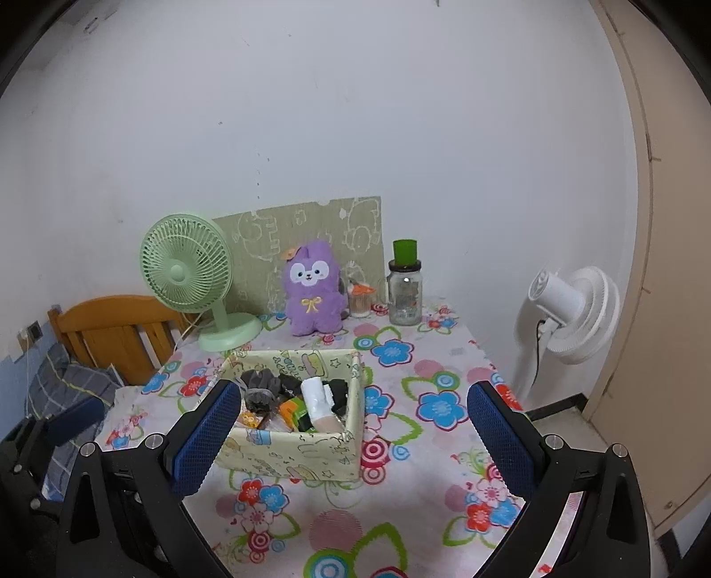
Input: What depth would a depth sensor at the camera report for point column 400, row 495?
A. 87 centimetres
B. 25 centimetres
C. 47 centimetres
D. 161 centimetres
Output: B.
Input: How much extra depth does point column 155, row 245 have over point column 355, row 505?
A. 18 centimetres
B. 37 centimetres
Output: A.
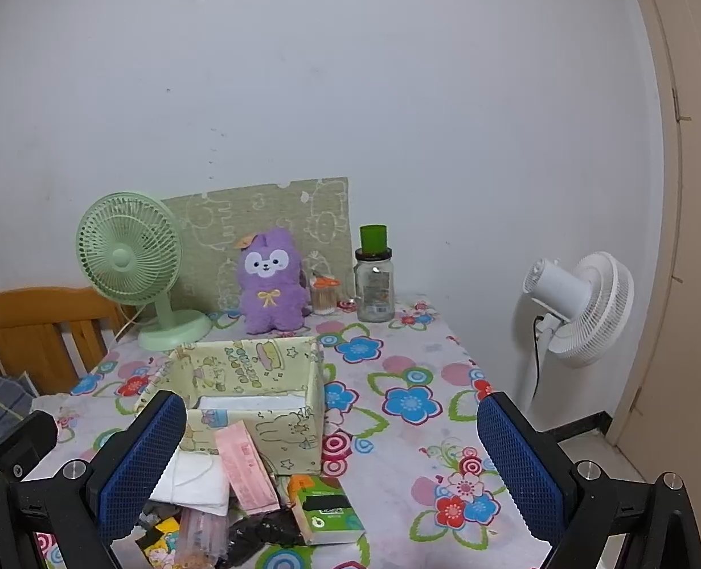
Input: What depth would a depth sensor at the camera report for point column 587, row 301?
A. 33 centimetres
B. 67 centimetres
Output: B.
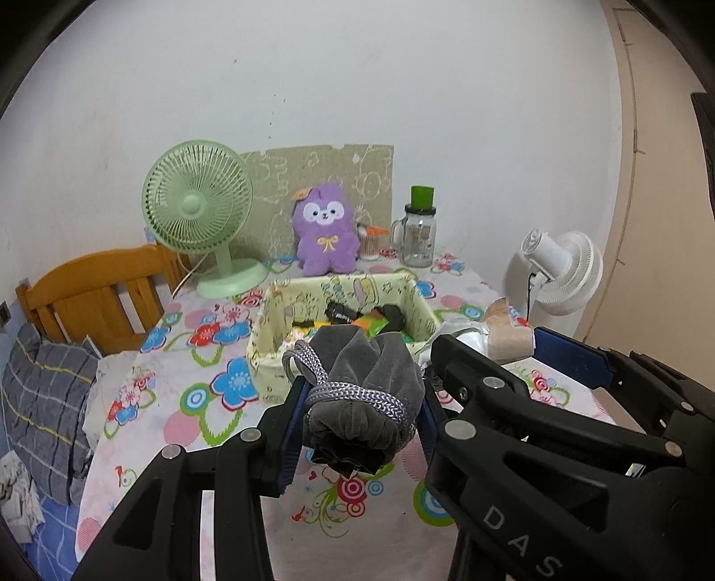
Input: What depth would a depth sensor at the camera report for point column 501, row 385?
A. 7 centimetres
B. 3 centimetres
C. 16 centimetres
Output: A.
